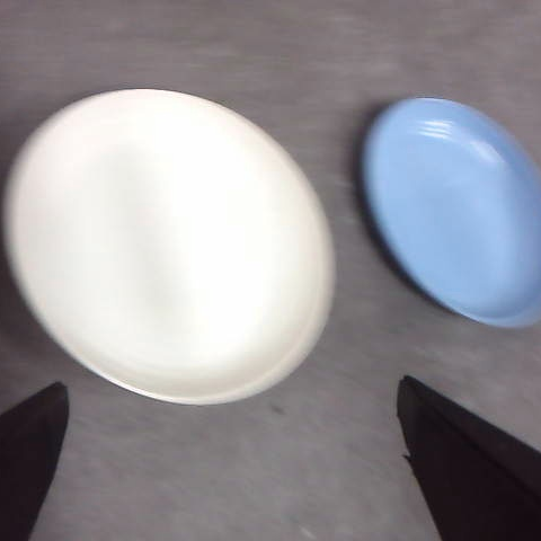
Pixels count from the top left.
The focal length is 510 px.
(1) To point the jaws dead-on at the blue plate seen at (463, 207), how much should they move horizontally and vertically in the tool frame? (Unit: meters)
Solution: right: 0.201, down: 0.036
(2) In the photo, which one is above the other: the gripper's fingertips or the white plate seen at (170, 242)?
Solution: the white plate seen at (170, 242)
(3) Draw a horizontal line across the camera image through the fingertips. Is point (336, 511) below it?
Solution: yes
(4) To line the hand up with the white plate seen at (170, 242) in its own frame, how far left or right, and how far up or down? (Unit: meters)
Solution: left: 0.043, down: 0.030
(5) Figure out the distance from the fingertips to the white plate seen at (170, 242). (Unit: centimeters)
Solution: 22.4
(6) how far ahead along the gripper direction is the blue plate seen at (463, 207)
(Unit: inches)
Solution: 13.4
